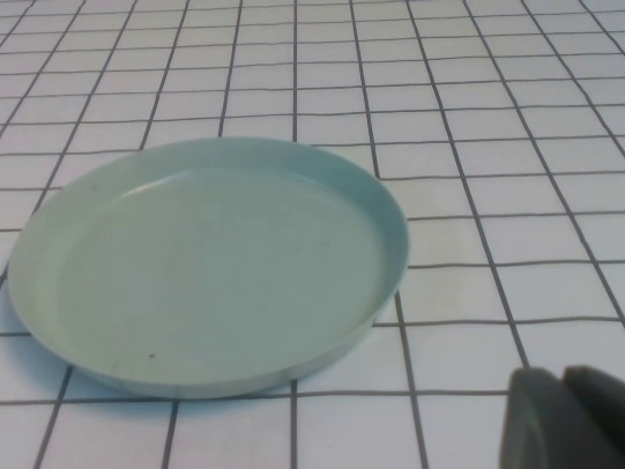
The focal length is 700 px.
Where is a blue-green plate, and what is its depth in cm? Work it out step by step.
Location: (210, 260)
Edge pixels: (8, 268), (406, 268)
Span in pixels = 406 - 8 = 398 px
Real span ≈ 18.7 cm
Distance from the camera = focal length * real span / span in pixels = 700 * 18.7 / 398 = 32.9 cm
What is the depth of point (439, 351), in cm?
30.7
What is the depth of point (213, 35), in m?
0.619
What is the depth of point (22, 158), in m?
0.464
